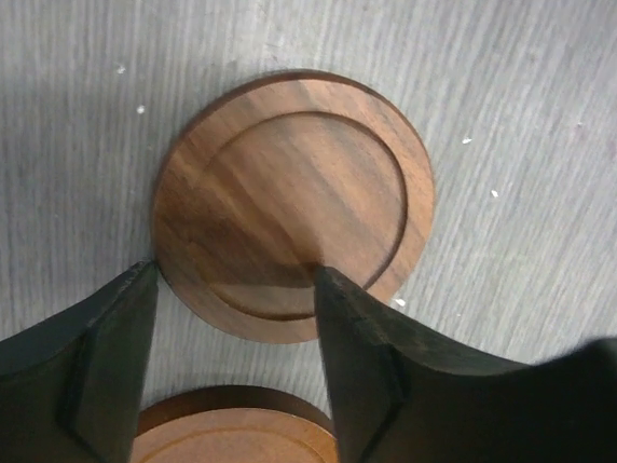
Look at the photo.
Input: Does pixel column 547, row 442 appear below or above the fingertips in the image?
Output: Pixel column 547, row 442 appears below the fingertips in the image.
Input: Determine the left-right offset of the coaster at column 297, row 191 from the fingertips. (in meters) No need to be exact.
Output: Looks like 0.02 meters right.
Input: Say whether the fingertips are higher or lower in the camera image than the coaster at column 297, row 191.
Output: In the camera image, the fingertips appear lower than the coaster at column 297, row 191.
